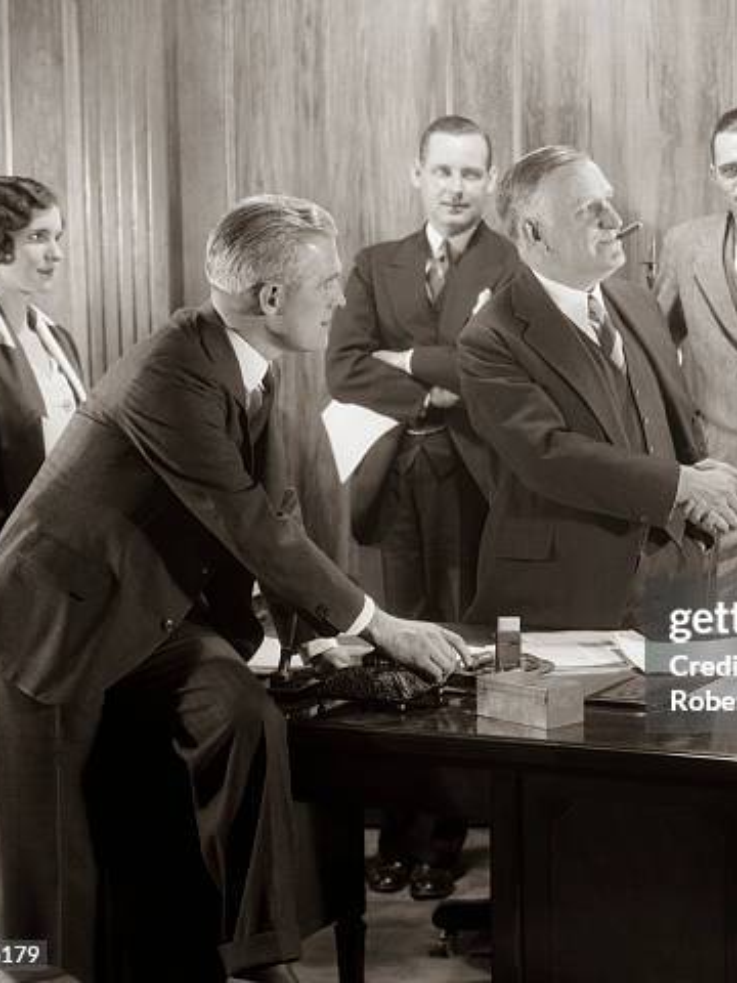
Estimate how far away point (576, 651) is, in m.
3.39
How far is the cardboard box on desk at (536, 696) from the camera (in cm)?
276.0
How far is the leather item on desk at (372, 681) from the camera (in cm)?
296.3
